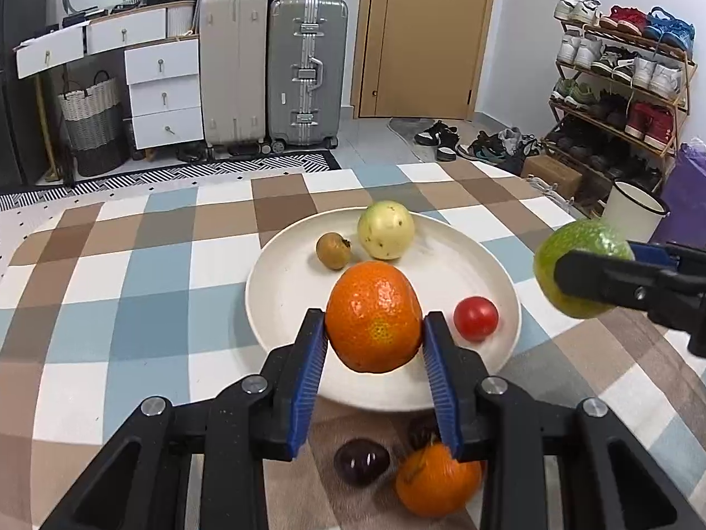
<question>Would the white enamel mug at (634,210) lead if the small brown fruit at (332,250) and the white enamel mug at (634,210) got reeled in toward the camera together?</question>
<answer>no</answer>
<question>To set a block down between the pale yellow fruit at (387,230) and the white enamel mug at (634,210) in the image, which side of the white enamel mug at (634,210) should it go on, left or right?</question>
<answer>left</answer>
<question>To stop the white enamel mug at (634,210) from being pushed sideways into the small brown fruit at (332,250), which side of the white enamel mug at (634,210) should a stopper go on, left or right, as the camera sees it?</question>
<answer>left</answer>
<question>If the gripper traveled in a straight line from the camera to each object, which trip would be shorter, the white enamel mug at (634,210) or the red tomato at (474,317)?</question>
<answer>the red tomato</answer>
